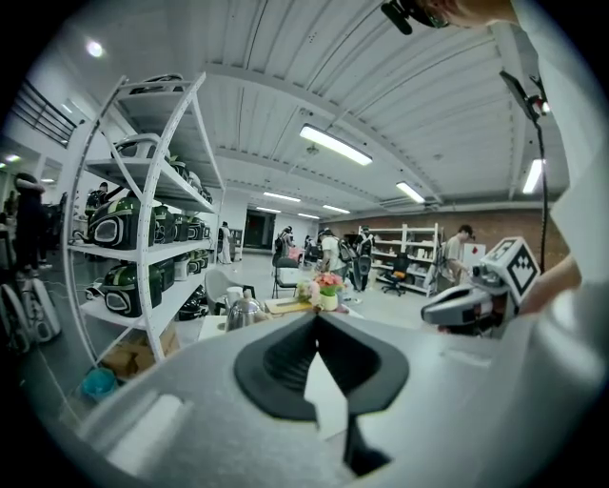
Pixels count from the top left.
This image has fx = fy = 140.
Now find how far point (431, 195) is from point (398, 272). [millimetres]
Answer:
2384
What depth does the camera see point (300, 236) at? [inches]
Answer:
218.7
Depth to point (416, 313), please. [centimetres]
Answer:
227.4
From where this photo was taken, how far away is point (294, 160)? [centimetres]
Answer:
293.7
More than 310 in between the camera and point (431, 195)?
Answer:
no
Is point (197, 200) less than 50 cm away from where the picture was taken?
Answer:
no
